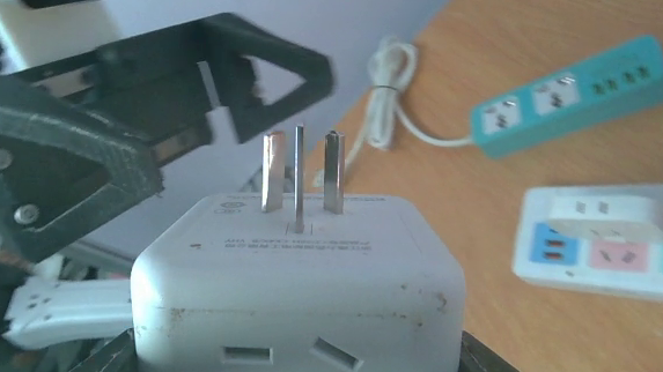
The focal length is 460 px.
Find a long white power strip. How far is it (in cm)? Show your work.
Pixel: (592, 239)
Endpoints: (590, 187), (590, 291)
Size in the image = 291 - 187 = 104 px
Real size: about 7.7 cm
Depth = focal length * real size / size in the image = 460 * 7.7 / 104 = 34.1 cm
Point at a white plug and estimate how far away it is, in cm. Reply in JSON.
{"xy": [620, 218], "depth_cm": 27.0}
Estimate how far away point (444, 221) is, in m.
0.466
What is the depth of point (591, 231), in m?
0.305
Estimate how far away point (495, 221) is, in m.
0.425
